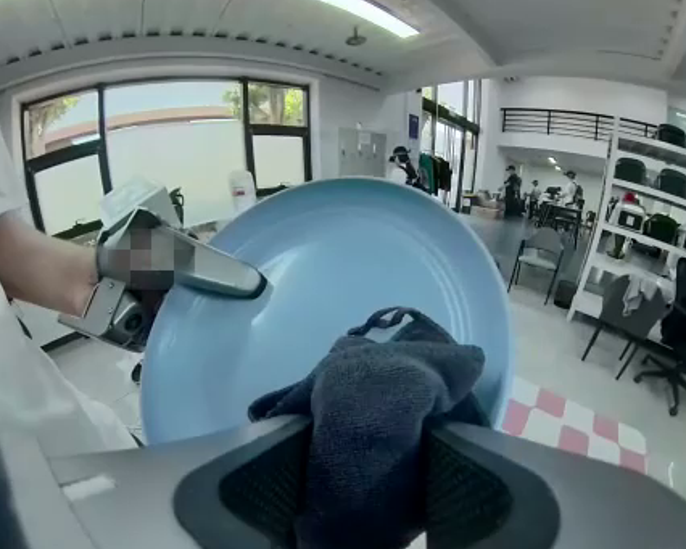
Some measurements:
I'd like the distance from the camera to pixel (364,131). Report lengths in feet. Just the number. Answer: 10.0
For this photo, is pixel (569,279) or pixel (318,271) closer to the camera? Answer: pixel (318,271)
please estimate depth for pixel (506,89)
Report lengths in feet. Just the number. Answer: 14.8
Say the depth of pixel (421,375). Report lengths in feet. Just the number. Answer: 0.3
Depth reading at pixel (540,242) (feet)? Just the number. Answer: 7.2
